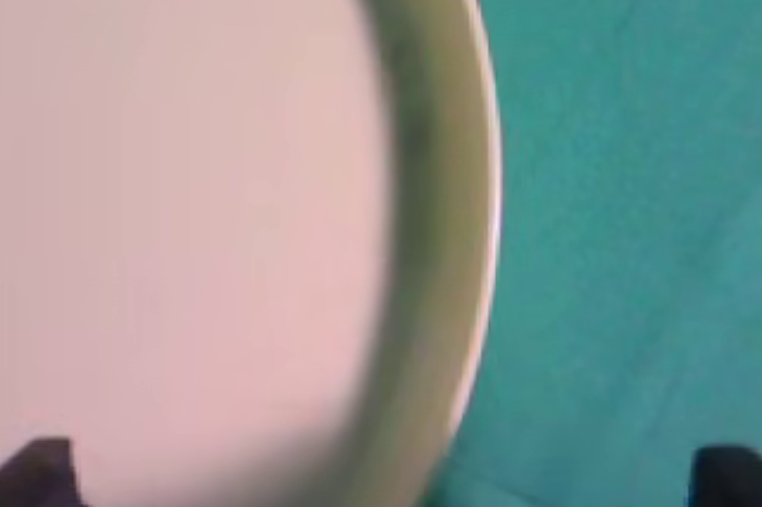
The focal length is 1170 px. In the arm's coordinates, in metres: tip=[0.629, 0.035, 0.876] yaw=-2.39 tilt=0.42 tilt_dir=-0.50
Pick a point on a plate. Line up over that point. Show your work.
Plate: pixel (60, 105)
Where the gripper would land: (426, 329)
Offset right in the picture ≈ -0.061 m
Offset up in the picture ≈ 0.036 m
Picture right, in the arm's axes = (cos(yaw), sin(yaw)) = (cos(-2.39), sin(-2.39)) = (-0.731, -0.683)
Picture up, in the arm's axes = (-sin(yaw), cos(yaw)) = (0.683, -0.731)
Move = offset right × picture right + offset up × picture up = -0.061 × (-0.731, -0.683) + 0.036 × (0.683, -0.731) = (0.069, 0.015) m
Goal = tip + move = (0.629, 0.035) + (0.069, 0.015) = (0.698, 0.050) m
Distance to move = √(0.069² + 0.015²) = 0.071 m
Lined up to begin with (within 0.02 m)? 0.071 ≥ 0.02, so no
